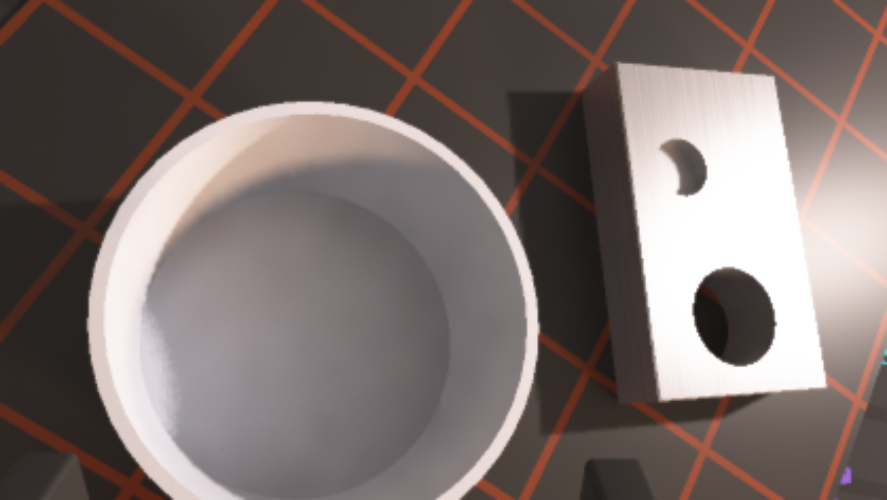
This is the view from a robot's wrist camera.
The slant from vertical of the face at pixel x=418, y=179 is 2°.
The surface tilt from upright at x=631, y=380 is 0°.
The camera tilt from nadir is 24°.
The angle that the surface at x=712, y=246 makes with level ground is 0°.
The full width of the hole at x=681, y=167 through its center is 0.7 inches.
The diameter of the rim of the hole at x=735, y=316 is 1.1 inches.
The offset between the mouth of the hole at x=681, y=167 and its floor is 0.2 inches.
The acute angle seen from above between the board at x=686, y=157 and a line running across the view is 85°.
